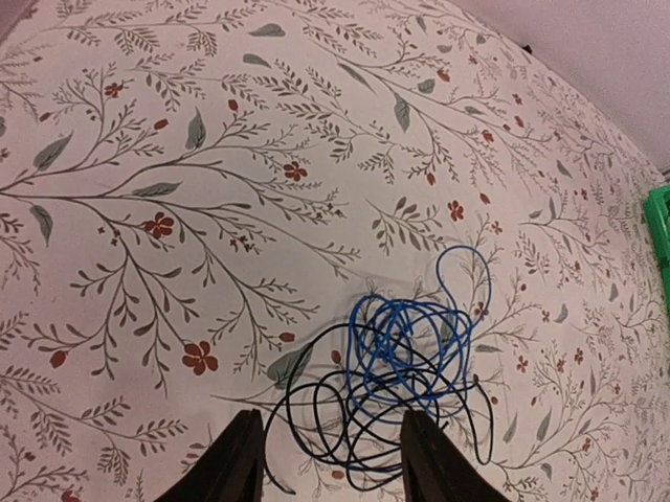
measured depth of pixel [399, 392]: 20.6 centimeters
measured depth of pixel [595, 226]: 35.0 centimeters
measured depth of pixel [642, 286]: 37.4 centimeters
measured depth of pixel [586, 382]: 27.5 centimeters
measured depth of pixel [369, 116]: 26.0 centimeters
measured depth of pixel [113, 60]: 19.8 centimeters
